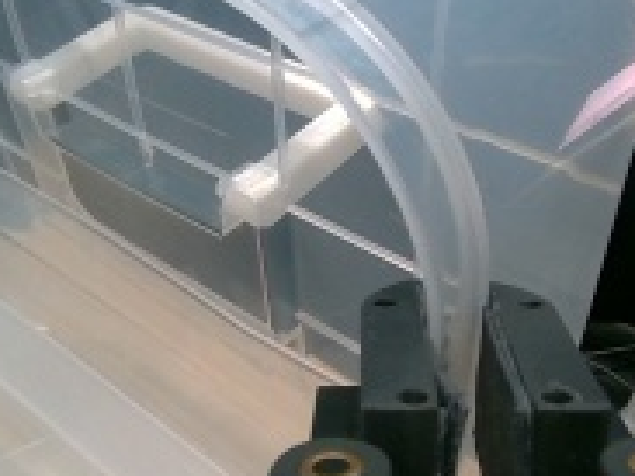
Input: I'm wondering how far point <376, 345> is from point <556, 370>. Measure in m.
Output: 0.022 m or so.
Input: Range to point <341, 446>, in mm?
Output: Approximately 74 mm.
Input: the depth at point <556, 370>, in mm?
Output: I'd estimate 81 mm.
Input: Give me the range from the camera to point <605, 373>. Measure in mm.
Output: Somewhere near 1826 mm.
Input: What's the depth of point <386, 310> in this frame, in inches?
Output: Depth: 4.1 in.
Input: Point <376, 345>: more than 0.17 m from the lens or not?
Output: no
